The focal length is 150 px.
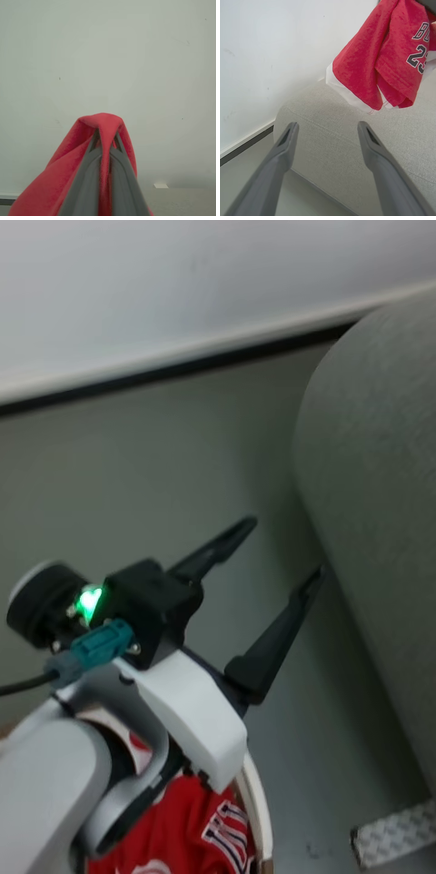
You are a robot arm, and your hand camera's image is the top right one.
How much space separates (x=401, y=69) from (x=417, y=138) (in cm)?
25.1

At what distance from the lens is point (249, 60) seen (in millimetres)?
537

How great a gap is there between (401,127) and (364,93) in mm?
220

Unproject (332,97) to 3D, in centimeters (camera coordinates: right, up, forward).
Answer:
(1.3, 3.6, 49.6)

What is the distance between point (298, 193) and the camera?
0.543 m

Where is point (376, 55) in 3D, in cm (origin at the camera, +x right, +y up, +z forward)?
(7.6, 8.3, 23.6)

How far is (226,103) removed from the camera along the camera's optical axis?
1.695 feet

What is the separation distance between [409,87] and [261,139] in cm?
72.4

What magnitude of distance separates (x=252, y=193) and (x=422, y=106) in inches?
22.55

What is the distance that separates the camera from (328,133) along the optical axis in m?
0.397

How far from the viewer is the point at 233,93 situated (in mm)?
530

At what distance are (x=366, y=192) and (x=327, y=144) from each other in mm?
154

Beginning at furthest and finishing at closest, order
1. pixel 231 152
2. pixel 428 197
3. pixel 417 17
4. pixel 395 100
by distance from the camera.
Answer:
pixel 231 152 → pixel 428 197 → pixel 395 100 → pixel 417 17

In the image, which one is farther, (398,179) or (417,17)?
(417,17)

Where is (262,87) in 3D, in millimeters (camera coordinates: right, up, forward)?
(-285, 89, 629)

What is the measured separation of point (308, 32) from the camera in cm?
75.3

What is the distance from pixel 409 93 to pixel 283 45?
58.9 cm

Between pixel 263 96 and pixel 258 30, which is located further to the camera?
pixel 263 96

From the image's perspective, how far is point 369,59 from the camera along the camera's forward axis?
239mm

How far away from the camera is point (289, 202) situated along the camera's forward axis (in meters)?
0.520

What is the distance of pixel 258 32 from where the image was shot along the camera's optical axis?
0.530 m

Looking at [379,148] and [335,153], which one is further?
[335,153]

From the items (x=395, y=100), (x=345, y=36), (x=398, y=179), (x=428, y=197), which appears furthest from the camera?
(x=345, y=36)
